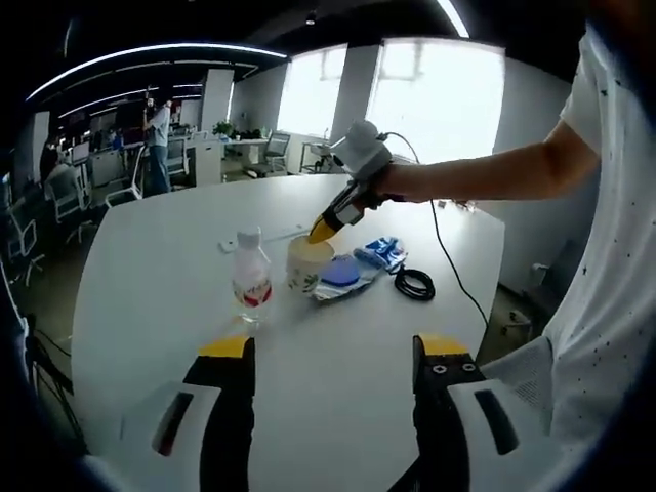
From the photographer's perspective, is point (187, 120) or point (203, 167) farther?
point (187, 120)

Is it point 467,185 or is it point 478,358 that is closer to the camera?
point 467,185

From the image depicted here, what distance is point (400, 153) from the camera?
254.9 centimetres

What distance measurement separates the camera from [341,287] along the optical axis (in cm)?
45.2

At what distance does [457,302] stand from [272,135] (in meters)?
3.520

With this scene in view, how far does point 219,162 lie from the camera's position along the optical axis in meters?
2.729

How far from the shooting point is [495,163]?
219 mm

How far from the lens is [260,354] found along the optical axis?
290mm

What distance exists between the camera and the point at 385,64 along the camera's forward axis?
86.49 inches

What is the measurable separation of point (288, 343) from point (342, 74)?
371.2cm

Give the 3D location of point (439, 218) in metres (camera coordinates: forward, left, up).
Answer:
(1.034, -0.550, 0.130)

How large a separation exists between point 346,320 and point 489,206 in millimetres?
2323

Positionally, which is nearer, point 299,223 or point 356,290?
point 356,290

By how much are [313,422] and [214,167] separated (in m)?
3.323

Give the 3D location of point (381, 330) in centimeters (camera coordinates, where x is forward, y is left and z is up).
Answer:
(37.4, -8.9, -16.2)

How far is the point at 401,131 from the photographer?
2438 millimetres

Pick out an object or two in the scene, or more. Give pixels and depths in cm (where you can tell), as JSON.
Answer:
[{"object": "small clear water bottle", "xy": [251, 283]}, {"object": "blue-and-white packet", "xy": [353, 274], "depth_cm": 49.1}, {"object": "cream paper cup", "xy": [303, 269], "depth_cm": 30.4}, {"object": "black coiled cable", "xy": [415, 284]}, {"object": "white table", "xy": [154, 277], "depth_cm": 35.5}]

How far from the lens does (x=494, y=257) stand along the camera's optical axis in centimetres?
75.4
